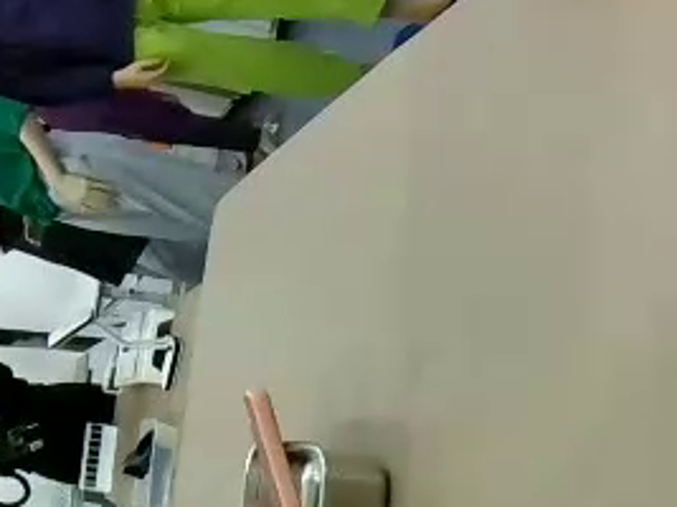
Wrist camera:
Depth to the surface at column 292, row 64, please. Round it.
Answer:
278 centimeters, roughly.
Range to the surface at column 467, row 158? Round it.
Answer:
I'd say 64 centimeters.
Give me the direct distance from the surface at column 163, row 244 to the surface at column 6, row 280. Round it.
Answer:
Roughly 163 centimeters.
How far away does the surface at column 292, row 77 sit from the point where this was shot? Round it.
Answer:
278 centimeters, roughly.
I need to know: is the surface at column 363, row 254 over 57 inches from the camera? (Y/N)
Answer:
N.
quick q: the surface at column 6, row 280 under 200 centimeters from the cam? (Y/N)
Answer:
N.
